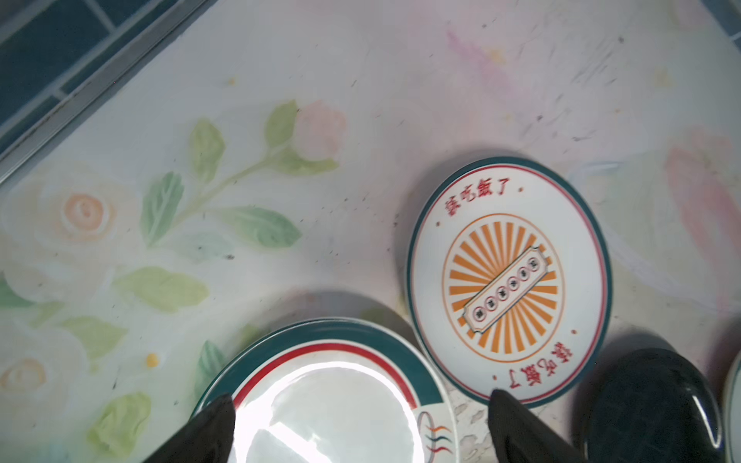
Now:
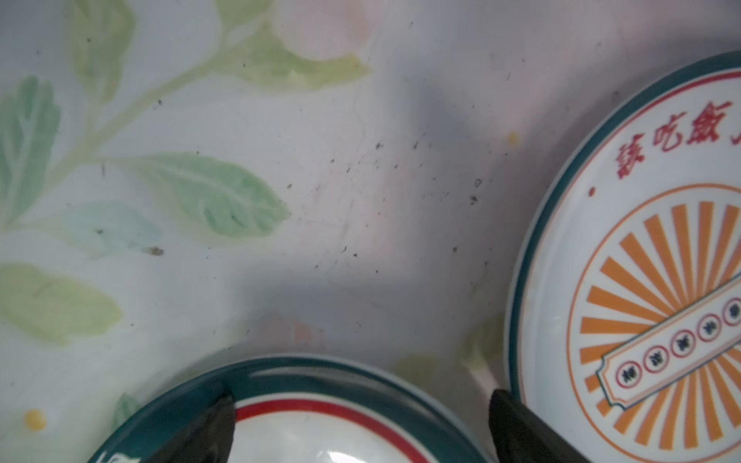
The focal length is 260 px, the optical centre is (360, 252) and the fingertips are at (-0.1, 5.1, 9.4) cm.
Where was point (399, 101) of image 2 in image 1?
[354, 178]
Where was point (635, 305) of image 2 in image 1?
[474, 276]
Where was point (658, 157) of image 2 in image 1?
[467, 204]
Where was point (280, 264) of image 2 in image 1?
[297, 260]
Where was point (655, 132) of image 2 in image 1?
[460, 194]
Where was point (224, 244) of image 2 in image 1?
[267, 252]
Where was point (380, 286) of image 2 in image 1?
[351, 270]
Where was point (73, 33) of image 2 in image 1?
[193, 151]
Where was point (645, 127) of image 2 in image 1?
[454, 192]
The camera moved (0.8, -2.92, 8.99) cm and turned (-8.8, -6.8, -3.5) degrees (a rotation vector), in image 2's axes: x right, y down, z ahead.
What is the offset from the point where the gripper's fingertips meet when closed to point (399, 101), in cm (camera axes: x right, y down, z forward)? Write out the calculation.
In image 1: (354, 178)
Lens distortion: small
Without the rotation = (354, 178) rotated by (8.8, 6.8, 3.5) degrees = (392, 133)
Parallax in y = 133 - 101 = 32 px
Pixels from centre = 133 - 252 = -119 px
Depth = (focal length * move down - pixels from centre * move ahead) / parallax = (260 * (-2.92) - (-119) * 8.99) / 32 = (-759.2 - (-1069.81)) / 32 = 310.61 / 32 = 9.7 cm
Right of the camera ≈ 1.5 cm
Down from the camera ≈ -5.3 cm
From the fingertips = (right, down, depth) - fingertips = (1.5, -5.3, 9.7) - (-0.1, 5.1, 9.4) = (1.6, -10.4, 0.3) cm
Between the fingers? no
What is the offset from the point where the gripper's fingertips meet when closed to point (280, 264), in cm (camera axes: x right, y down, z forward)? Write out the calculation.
In image 1: (297, 260)
Lens distortion: small
Without the rotation = (297, 260) rotated by (8.8, 6.8, 3.5) degrees = (329, 217)
Parallax in x = 329 - 280 = 49 px
Pixels from centre = 329 - 360 = -31 px
Depth = (focal length * move right - pixels from centre * move ahead) / parallax = (260 * 0.8 - (-31) * 8.99) / 49 = (208 - (-278.69)) / 49 = 486.69 / 49 = 9.9 cm
Right of the camera = (x - centre x) * depth / focal length = (280 - 360) * 9.9 / 260 = -3.0 cm
Down from the camera = (y - centre y) * depth / focal length = (264 - 252) * 9.9 / 260 = 0.5 cm
From the fingertips = (right, down, depth) - fingertips = (-3.0, 0.5, 9.9) - (-0.1, 5.1, 9.4) = (-2.9, -4.6, 0.5) cm
Between the fingers? no
